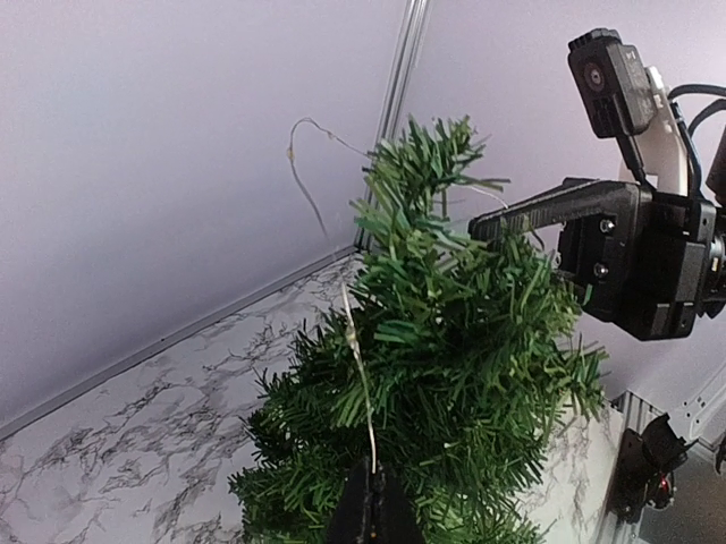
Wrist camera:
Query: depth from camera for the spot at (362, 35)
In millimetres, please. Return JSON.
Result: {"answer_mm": 613}
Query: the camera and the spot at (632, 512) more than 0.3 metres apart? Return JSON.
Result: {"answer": true}
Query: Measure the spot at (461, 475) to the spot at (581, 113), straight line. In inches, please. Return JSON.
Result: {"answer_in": 26.1}
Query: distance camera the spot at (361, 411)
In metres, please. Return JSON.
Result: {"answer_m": 0.140}
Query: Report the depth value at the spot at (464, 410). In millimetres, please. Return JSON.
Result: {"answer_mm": 134}
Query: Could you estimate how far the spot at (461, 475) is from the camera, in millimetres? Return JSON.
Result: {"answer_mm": 141}
